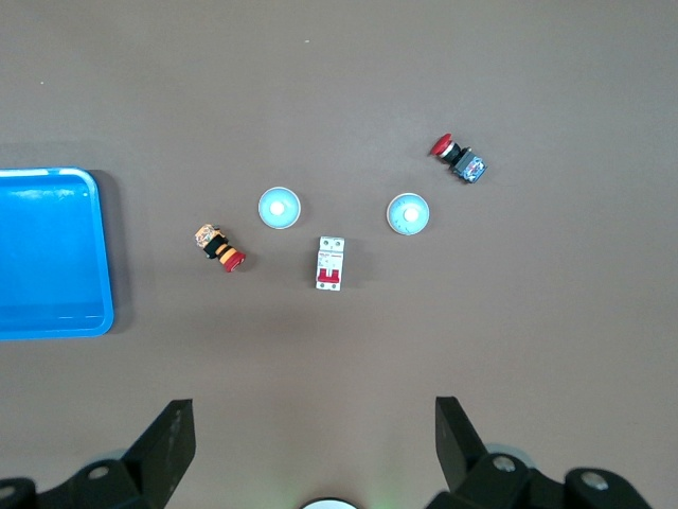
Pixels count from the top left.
<question>Distance of point (369, 253) from camera < 130 cm? Return JSON.</question>
<answer>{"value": true}</answer>
<question>Which one is more in the foreground, point (153, 459) or point (462, 81)? Return JSON.</question>
<answer>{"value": "point (153, 459)"}</answer>
<question>Tell me the distance from the viewpoint to point (274, 399). Give it in cm. Round it. Return JSON.</question>
<answer>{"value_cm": 69}</answer>
<question>Point (369, 253) is how far from point (153, 459) (cm)? Round it. Return JSON.</question>
<answer>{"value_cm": 54}</answer>
<question>Tell me the distance from the viewpoint to point (655, 103). Give it in cm. Round it. Return JSON.</question>
<answer>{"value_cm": 61}</answer>
<question>Quick one: depth of point (148, 110) (cm)? Round it. Return JSON.</question>
<answer>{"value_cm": 62}</answer>
<question>How far is point (522, 16) to point (274, 399) (cm)? Round it. Return JSON.</question>
<answer>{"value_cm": 71}</answer>
